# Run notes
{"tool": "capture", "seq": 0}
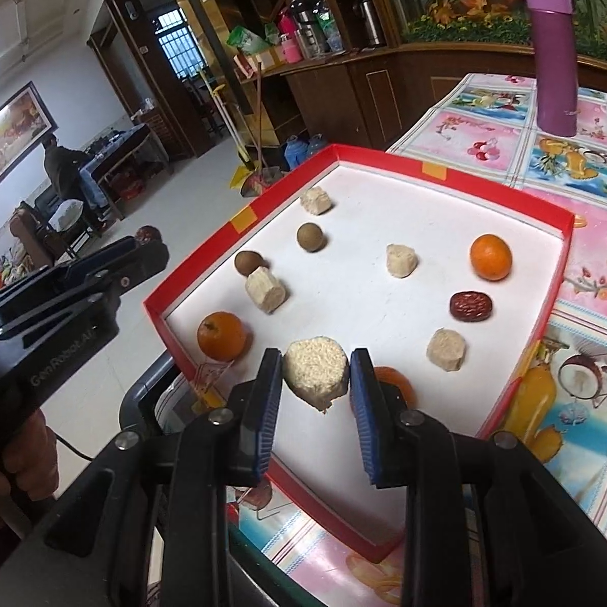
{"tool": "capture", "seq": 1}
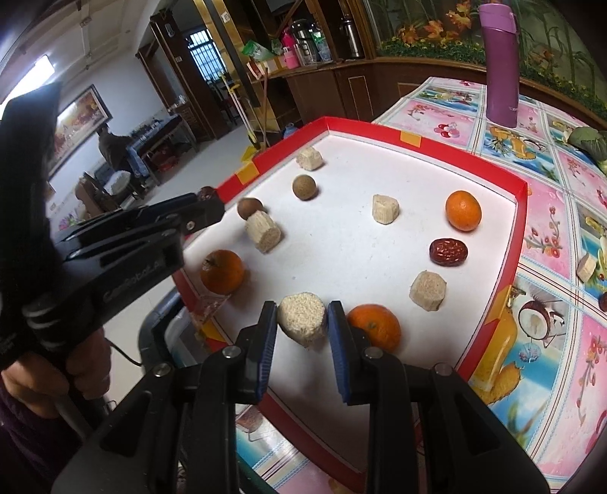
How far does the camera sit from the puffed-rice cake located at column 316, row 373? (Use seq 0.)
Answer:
Its depth is about 11.5 cm.
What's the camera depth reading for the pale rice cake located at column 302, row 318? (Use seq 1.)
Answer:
The pale rice cake located at column 302, row 318 sits about 11.5 cm away.
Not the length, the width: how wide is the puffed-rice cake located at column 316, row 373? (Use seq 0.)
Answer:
Looks like 2.9 cm.
